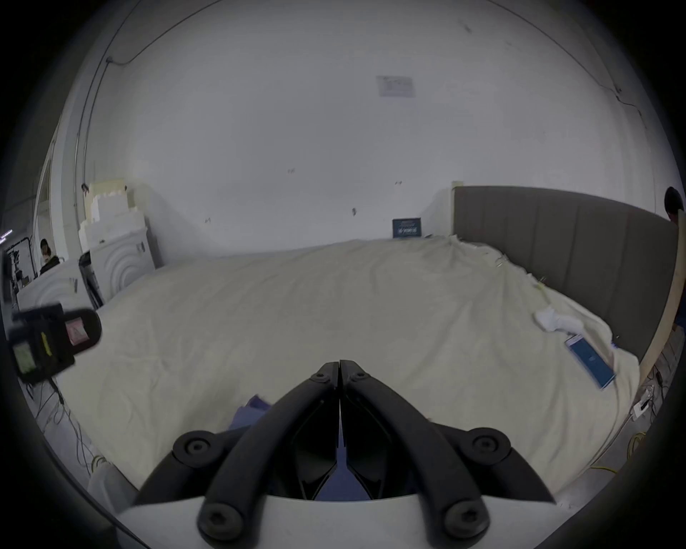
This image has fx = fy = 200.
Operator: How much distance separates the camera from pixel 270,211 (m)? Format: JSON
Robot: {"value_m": 1.137}
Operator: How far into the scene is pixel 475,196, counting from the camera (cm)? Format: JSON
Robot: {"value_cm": 76.4}
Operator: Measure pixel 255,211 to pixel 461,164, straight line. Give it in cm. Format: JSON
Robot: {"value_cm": 130.8}
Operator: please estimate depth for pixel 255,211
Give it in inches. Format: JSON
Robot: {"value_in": 44.8}
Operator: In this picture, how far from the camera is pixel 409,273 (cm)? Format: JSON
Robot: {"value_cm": 62.5}
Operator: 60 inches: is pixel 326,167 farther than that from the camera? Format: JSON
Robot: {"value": false}
